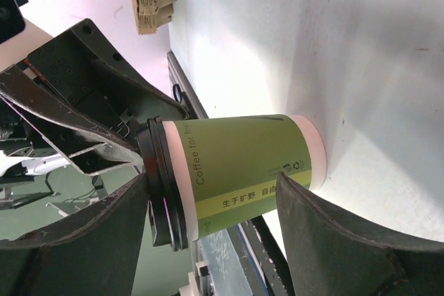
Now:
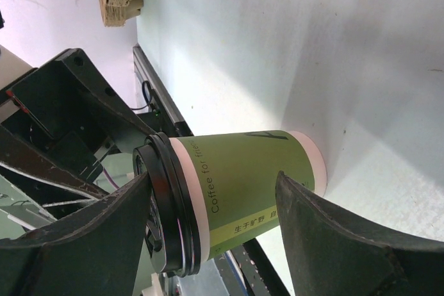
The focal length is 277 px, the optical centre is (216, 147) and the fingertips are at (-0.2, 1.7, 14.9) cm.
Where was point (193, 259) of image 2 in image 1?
[180, 233]
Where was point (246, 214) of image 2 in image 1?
[235, 189]
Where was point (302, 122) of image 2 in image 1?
[303, 111]
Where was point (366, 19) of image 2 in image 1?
[356, 3]
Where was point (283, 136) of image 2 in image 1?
[279, 117]
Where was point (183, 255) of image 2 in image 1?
[170, 229]
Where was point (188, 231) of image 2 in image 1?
[174, 208]
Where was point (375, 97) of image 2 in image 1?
[368, 82]
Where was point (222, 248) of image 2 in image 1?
[211, 223]
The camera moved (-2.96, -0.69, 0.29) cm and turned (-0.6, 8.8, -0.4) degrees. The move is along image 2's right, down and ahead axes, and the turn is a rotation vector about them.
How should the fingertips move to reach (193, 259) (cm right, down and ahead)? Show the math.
Match in image 1: (180, 233)
Lens distortion: small
With the camera's turn undone = (180, 233) rotated by (0.6, -8.8, 0.4) degrees = (135, 232)
Shift in x = 135 - 193 = -58 px
Pixels from centre = 135 - 216 = -81 px
Depth = (focal length * move right - pixels from centre * move ahead) / shift = (277 * (-2.96) - (-81) * 0.29) / (-58) = (-819.92 - (-23.49)) / (-58) = -796.43 / (-58) = 13.7 cm
Right of the camera = (x - centre x) * depth / focal length = (193 - 216) * 13.7 / 277 = -1.1 cm
Down from the camera = (y - centre y) * depth / focal length = (259 - 147) * 13.7 / 277 = 5.5 cm
Offset = (right, down, depth) - fingertips = (-1.1, 5.5, 13.7) - (-0.2, 1.7, 14.9) = (-0.9, 3.8, -1.2) cm
Is that point where the fingertips would close? maybe
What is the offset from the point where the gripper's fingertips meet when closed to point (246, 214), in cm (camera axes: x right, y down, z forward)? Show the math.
Match in image 1: (235, 189)
Lens distortion: small
With the camera's turn undone = (235, 189) rotated by (0.6, -8.8, 0.4) degrees = (192, 186)
Shift in x = 192 - 246 = -54 px
Pixels from centre = 192 - 216 = -24 px
Depth = (focal length * move right - pixels from centre * move ahead) / shift = (277 * (-2.96) - (-24) * 0.29) / (-54) = (-819.92 - (-6.96)) / (-54) = -812.96 / (-54) = 15.1 cm
Right of the camera = (x - centre x) * depth / focal length = (246 - 216) * 15.1 / 277 = 1.6 cm
Down from the camera = (y - centre y) * depth / focal length = (214 - 147) * 15.1 / 277 = 3.7 cm
Offset = (right, down, depth) - fingertips = (1.6, 3.7, 15.1) - (-0.2, 1.7, 14.9) = (1.8, 2.0, 0.2) cm
Is that point where the fingertips would close? maybe
